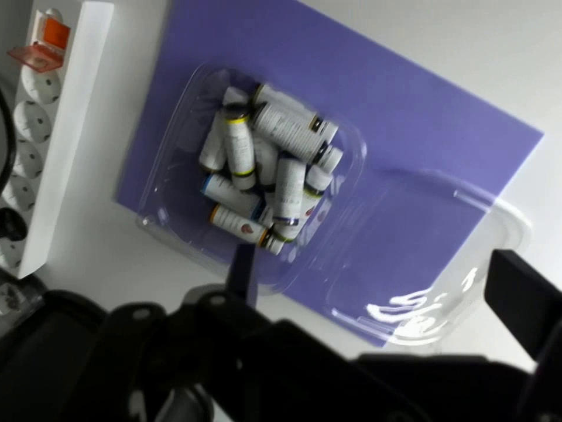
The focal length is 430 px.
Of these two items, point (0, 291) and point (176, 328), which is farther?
point (0, 291)

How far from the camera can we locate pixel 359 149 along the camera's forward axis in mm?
385

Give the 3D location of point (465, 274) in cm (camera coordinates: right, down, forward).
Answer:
(17.7, 6.1, 40.6)

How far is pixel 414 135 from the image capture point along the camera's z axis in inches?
14.48

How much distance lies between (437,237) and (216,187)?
0.701 ft

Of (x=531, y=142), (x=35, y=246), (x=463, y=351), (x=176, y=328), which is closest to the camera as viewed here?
(x=176, y=328)

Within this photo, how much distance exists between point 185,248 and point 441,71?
0.31 metres

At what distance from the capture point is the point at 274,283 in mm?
468

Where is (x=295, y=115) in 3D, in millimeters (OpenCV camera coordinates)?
(12, -80, 361)

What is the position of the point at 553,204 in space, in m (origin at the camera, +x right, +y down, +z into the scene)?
(0.234, -0.006, 0.361)

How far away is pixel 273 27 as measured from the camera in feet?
1.20

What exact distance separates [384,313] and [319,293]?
7.1 cm

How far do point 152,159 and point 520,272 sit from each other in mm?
384

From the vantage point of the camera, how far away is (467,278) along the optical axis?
407 millimetres

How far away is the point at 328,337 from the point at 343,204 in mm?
165

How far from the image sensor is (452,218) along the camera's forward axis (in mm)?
388

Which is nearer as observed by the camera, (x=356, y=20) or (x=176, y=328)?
(x=176, y=328)

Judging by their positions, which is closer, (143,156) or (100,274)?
(143,156)

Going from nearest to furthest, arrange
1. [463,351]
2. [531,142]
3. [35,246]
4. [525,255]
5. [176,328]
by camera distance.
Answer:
[176,328]
[531,142]
[525,255]
[463,351]
[35,246]

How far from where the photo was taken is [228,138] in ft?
1.22

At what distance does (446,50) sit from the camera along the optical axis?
13.30 inches

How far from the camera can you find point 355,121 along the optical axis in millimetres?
377

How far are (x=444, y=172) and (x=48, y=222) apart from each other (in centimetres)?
43.2
